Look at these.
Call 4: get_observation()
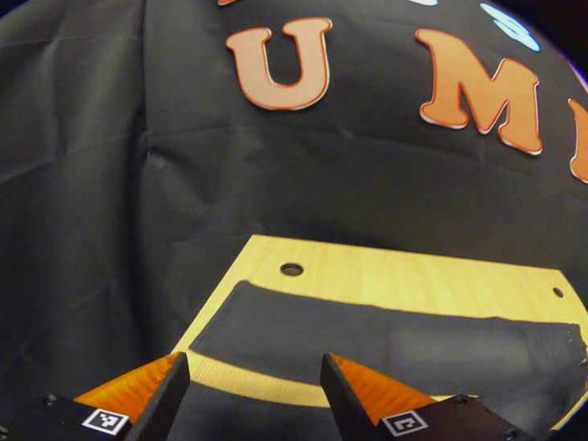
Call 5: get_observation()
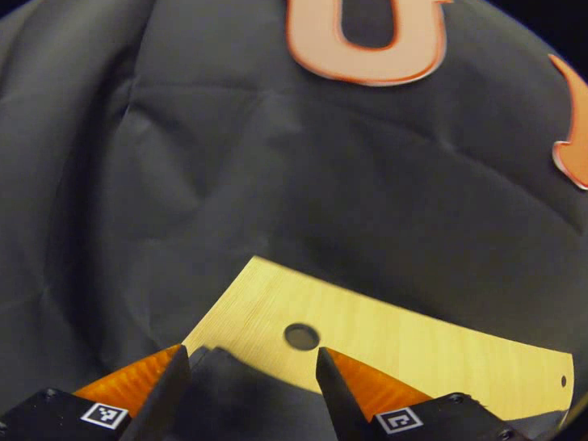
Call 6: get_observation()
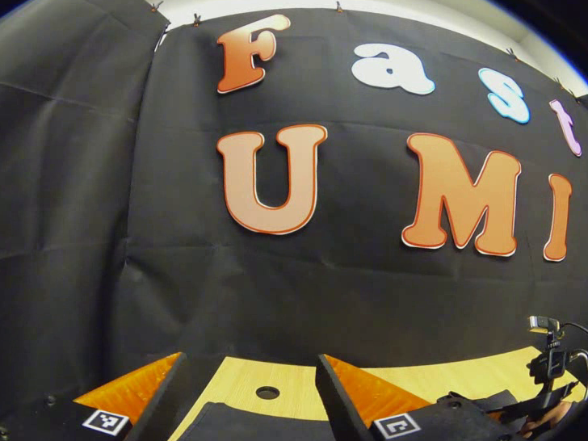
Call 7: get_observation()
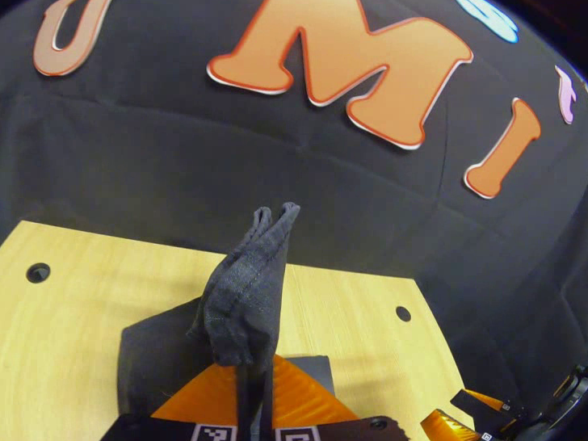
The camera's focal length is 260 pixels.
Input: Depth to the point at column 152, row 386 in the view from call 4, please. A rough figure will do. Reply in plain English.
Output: The distance between the camera and the point at column 152, row 386 in the view from call 4 comes out to 8 centimetres.
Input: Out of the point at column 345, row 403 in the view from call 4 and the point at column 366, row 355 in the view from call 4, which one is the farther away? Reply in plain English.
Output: Between the point at column 345, row 403 in the view from call 4 and the point at column 366, row 355 in the view from call 4, the greater distance from the camera belongs to the point at column 366, row 355 in the view from call 4.
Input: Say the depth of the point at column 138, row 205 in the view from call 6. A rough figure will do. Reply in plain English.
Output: Measured from the camera, the point at column 138, row 205 in the view from call 6 is 69 centimetres away.
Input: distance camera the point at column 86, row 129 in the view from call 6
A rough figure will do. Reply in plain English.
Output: Along the camera's viewing axis, the point at column 86, row 129 in the view from call 6 is 50 centimetres out.
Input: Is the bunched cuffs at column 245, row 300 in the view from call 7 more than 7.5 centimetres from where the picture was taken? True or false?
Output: True.
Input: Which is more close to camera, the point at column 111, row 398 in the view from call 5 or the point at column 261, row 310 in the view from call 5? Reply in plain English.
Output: Looking at the point at column 111, row 398 in the view from call 5 and the point at column 261, row 310 in the view from call 5, what sits nearer the lens is the point at column 111, row 398 in the view from call 5.
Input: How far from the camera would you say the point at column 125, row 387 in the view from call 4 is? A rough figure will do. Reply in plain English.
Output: The depth of the point at column 125, row 387 in the view from call 4 is 8 centimetres.
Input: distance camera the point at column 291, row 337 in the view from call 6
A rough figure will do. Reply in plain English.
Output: The z-distance from the camera to the point at column 291, row 337 in the view from call 6 is 70 centimetres.
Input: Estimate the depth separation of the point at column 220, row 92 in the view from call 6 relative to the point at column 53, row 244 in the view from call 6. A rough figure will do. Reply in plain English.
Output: The camera's distance to the point at column 220, row 92 in the view from call 6 is greater than its distance to the point at column 53, row 244 in the view from call 6 by 35 centimetres.
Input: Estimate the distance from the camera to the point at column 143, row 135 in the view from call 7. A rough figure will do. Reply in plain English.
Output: The point at column 143, row 135 in the view from call 7 is at a depth of 38 centimetres.
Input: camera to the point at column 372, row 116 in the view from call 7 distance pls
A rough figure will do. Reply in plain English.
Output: Relative to the camera, the point at column 372, row 116 in the view from call 7 sits at a depth of 42 centimetres.
